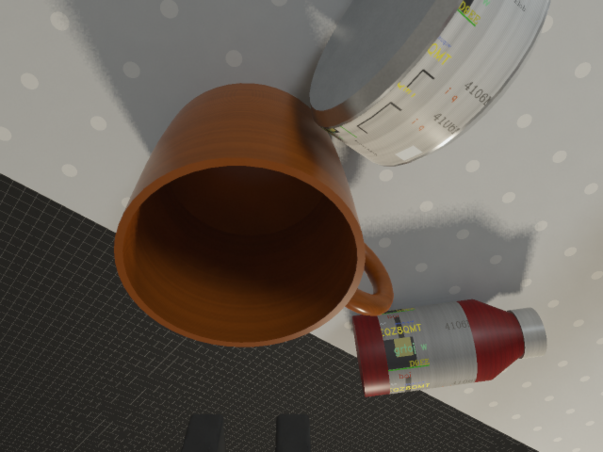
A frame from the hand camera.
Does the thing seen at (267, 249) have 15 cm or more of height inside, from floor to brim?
no

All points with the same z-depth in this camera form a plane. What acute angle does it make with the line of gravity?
53°

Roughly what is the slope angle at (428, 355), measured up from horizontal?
41°

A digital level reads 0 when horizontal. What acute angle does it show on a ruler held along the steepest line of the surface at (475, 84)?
5°

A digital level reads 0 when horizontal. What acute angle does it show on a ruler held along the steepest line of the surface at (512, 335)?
56°

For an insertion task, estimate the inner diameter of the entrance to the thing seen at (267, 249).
9 cm

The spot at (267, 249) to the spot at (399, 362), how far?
10 cm

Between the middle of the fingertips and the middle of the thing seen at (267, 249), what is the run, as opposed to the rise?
1 cm

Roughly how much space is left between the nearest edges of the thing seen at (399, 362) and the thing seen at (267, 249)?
5 cm

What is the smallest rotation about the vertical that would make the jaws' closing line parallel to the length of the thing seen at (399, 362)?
10°

